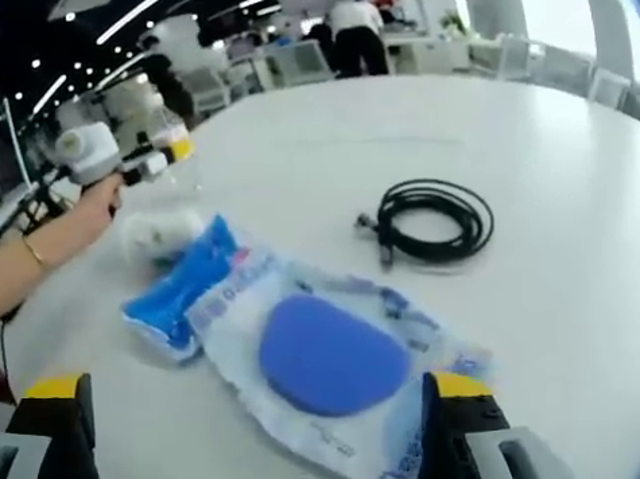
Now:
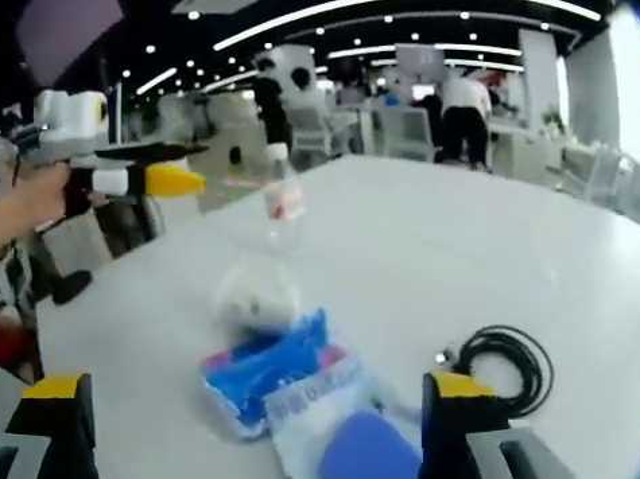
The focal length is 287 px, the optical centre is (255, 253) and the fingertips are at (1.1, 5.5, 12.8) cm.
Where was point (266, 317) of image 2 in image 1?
[170, 242]
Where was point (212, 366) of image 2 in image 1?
[130, 302]
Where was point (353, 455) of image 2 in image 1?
[290, 340]
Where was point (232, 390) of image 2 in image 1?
[156, 319]
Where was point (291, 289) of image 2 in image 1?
[188, 211]
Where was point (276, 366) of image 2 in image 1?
[194, 285]
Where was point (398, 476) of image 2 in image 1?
[351, 353]
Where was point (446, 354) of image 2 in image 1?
[362, 220]
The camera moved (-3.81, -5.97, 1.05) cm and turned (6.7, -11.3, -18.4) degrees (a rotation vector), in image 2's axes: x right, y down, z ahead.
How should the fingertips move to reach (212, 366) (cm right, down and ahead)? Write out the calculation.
Same point in image 1: (130, 302)
Lens distortion: too large to triangulate
Depth by eye ≈ 27.3 cm
Right of the camera ≈ -4.4 cm
Down from the camera ≈ 11.6 cm
Offset = (right, down, depth) - fingertips = (-4.4, 11.6, 27.3) - (1.1, 5.5, 12.8) = (-5.5, 6.1, 14.5) cm
Between the fingers? no
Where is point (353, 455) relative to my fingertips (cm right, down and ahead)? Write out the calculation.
Same point in image 1: (290, 340)
Lens distortion: too large to triangulate
Depth by eye ≈ 16.5 cm
Right of the camera ≈ 7.3 cm
Down from the camera ≈ 15.1 cm
Offset = (right, down, depth) - fingertips = (7.3, 15.1, 16.5) - (1.1, 5.5, 12.8) = (6.2, 9.6, 3.7) cm
Between the fingers? no
